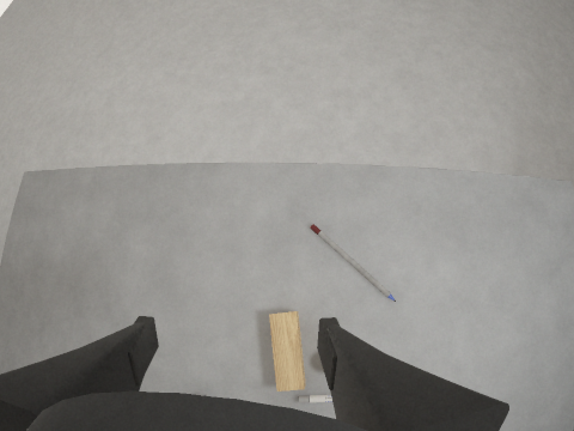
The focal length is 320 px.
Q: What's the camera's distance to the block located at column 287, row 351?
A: Somewhere near 33.2 centimeters.
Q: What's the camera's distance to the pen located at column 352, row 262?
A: Somewhere near 37.2 centimeters.
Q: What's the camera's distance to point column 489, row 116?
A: Somewhere near 114.8 centimeters.
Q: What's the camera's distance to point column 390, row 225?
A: Somewhere near 38.7 centimeters.
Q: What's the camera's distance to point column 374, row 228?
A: Somewhere near 38.8 centimeters.
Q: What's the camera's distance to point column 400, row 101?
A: Somewhere near 121.8 centimeters.
